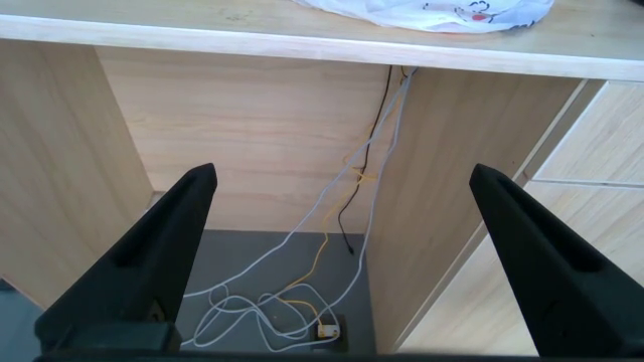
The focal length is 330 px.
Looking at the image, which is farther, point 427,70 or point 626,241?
point 427,70

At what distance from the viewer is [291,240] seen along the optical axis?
1254 mm

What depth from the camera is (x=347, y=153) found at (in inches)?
39.29

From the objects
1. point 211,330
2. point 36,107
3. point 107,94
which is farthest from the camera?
point 211,330

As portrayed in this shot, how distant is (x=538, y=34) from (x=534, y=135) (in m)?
0.121

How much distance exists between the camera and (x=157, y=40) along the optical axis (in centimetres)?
24.5

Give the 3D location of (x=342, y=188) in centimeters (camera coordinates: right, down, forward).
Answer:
(6.0, -0.3, 110.7)

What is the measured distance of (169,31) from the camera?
242mm

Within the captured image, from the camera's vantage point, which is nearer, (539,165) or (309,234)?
(539,165)

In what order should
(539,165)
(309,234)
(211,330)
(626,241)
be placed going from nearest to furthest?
1. (539,165)
2. (626,241)
3. (211,330)
4. (309,234)

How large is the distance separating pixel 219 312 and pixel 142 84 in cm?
72.0

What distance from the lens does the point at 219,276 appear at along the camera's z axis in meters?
1.167

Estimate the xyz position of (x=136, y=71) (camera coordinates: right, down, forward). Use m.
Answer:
(-0.455, -0.285, 0.795)

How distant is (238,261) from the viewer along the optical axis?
47.21 inches

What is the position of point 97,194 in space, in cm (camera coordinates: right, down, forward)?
(-54.4, 1.1, 78.9)

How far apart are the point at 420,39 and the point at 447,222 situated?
41.3cm

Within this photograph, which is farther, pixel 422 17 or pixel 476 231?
pixel 476 231

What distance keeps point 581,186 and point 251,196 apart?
0.916 m

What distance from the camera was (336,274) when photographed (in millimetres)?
1181

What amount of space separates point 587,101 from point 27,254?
2.877 ft

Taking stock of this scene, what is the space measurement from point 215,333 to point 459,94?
3.163ft

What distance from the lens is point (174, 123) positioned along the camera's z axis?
90.5 centimetres

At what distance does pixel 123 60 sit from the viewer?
2.541 feet
